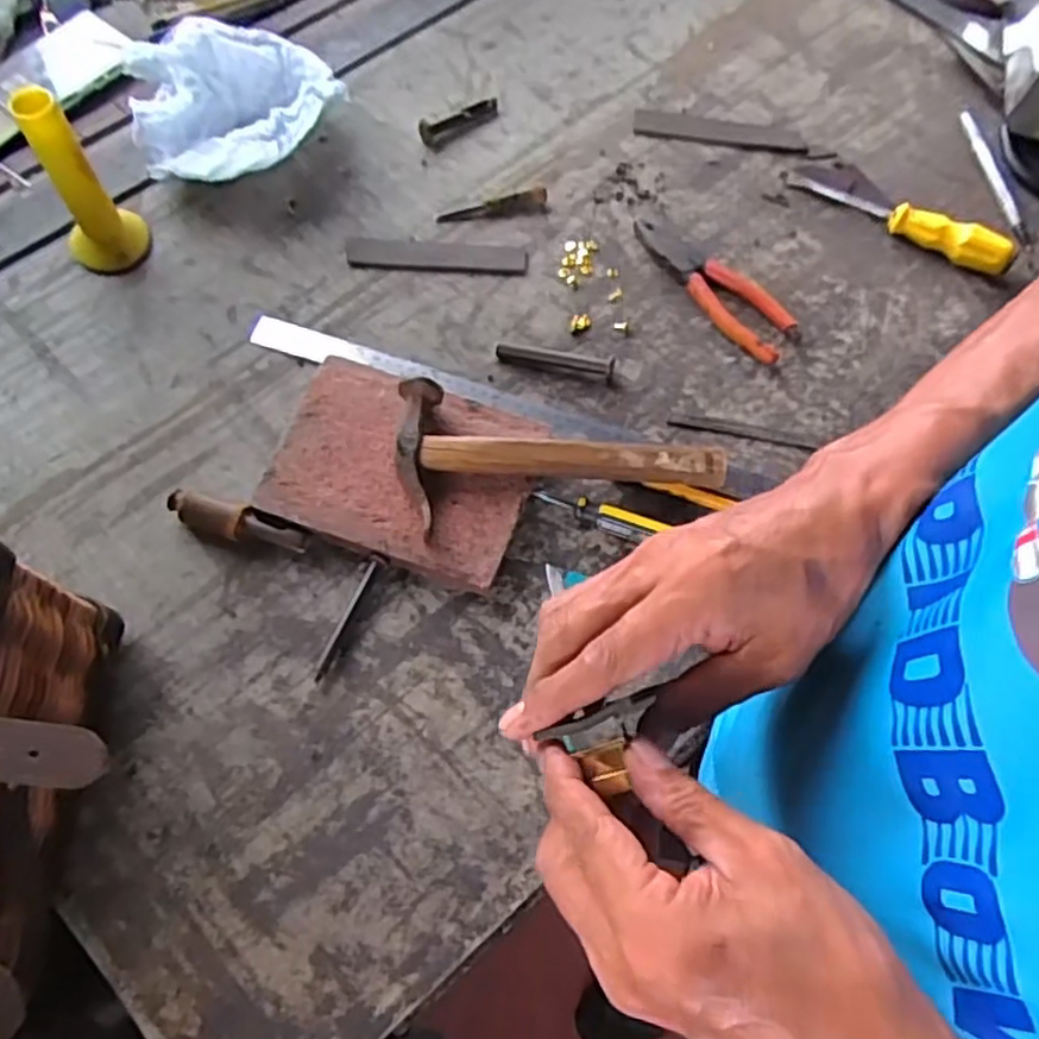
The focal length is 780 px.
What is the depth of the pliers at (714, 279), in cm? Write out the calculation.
Opposite edges: (634, 221), (779, 352)
Actual size across the line of sight: about 16.0 cm
Size in the image = sqrt((779 - 634)^2 + (352 - 221)^2) = 195 px
Distance from the camera = focal length * actual size / size in the image = 780 * 16.0 / 195 = 64.0 cm
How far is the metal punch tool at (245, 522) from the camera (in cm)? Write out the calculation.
Opposite edges: (166, 508), (307, 541)
Actual size across the line of sight: about 10.2 cm
Size in the image = sqrt((307 - 166)^2 + (541 - 508)^2) = 145 px
Distance from the camera = focal length * actual size / size in the image = 780 * 10.2 / 145 = 54.9 cm
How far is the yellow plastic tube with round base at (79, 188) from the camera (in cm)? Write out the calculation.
Opposite edges: (11, 94), (138, 267)
Actual size across the line of sight: about 16.1 cm
Size in the image = sqrt((138 - 11)^2 + (267 - 94)^2) = 215 px
Distance from the camera = focal length * actual size / size in the image = 780 * 16.1 / 215 = 58.4 cm
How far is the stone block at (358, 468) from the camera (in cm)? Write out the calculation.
Opposite edges: (292, 423), (520, 519)
Actual size across the line of sight: about 18.1 cm
Size in the image = sqrt((520 - 292)^2 + (519 - 423)^2) = 247 px
Distance from the camera = focal length * actual size / size in the image = 780 * 18.1 / 247 = 57.2 cm
